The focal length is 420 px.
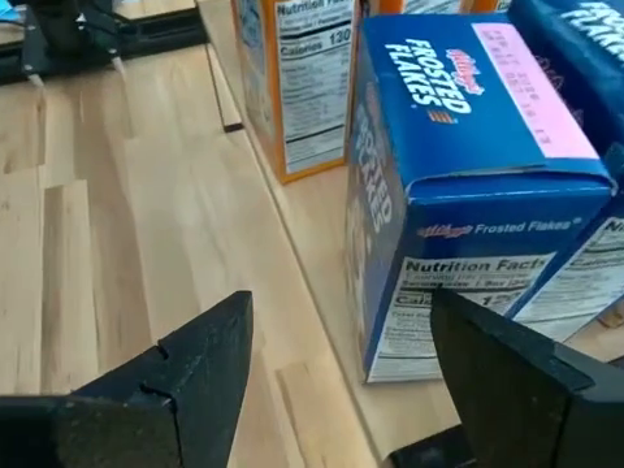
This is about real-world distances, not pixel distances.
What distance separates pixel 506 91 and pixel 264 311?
29.5 centimetres

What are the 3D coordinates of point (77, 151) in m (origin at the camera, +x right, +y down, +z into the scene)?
(-0.272, -0.095, 0.481)

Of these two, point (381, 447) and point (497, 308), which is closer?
point (497, 308)

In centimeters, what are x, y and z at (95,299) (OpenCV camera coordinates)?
(-19.1, 5.8, 36.8)

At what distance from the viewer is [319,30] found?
0.177 meters

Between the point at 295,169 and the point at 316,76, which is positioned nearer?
the point at 316,76

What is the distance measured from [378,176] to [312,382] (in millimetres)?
256

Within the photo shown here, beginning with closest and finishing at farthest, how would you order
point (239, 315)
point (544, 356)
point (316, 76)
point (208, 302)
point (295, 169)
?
point (544, 356) < point (239, 315) < point (316, 76) < point (295, 169) < point (208, 302)

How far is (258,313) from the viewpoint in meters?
0.360

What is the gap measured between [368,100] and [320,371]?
26.1 cm

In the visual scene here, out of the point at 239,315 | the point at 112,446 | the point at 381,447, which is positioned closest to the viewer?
the point at 112,446

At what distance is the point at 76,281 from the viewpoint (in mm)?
379

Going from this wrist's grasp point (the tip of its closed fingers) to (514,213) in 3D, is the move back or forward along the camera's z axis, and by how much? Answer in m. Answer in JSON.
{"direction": "back", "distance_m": 0.024}

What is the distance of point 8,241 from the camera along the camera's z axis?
0.406 m

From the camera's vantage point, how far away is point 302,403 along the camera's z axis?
12.43 inches

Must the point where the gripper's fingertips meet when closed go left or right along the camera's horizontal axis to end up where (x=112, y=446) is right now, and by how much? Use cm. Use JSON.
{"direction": "left", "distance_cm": 3.0}

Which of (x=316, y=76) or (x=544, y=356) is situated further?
(x=316, y=76)

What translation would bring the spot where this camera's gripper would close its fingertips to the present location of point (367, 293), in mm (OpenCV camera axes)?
(8, 0, 25)

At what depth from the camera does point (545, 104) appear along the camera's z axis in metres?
0.093

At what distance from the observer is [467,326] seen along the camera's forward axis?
0.281ft

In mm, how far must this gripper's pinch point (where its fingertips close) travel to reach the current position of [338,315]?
91

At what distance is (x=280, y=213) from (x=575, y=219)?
6.76 inches

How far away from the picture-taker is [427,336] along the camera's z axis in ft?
0.433

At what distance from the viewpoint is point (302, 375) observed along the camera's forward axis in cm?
32.8

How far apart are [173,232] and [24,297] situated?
0.141 meters

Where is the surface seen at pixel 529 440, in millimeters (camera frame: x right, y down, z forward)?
(35, 33, 67)

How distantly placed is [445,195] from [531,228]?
0.023m
